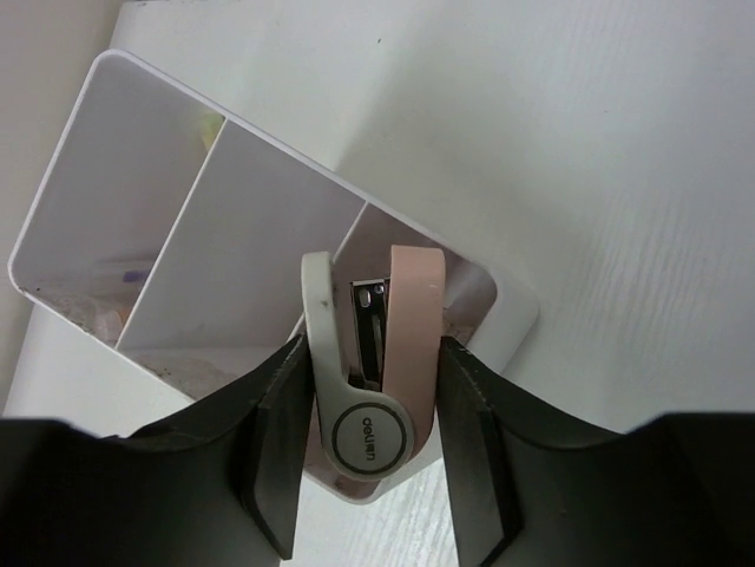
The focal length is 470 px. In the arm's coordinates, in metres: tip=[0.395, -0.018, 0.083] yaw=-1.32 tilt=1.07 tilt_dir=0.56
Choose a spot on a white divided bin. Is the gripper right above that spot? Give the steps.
White divided bin: at (169, 301)
Where the gripper would land: (373, 346)
Gap right in the picture ≈ -0.074 m
Gap up in the picture ≈ 0.017 m
Picture right, in the arm's axes = (cos(yaw), sin(yaw)) = (cos(-1.32), sin(-1.32)) = (0.248, -0.969)
Picture up, in the arm's axes = (-sin(yaw), cos(yaw)) = (0.969, 0.248)
Move = gap right × picture right + gap up × picture up = -0.074 × (0.248, -0.969) + 0.017 × (0.969, 0.248) = (-0.002, 0.076) m
New position = tip + move = (0.395, -0.018) + (-0.002, 0.076) = (0.393, 0.058) m
Length of the move = √((-0.002)² + 0.076²) = 0.076 m
Lined up (within 0.02 m)? 0.076 ≥ 0.02, so no
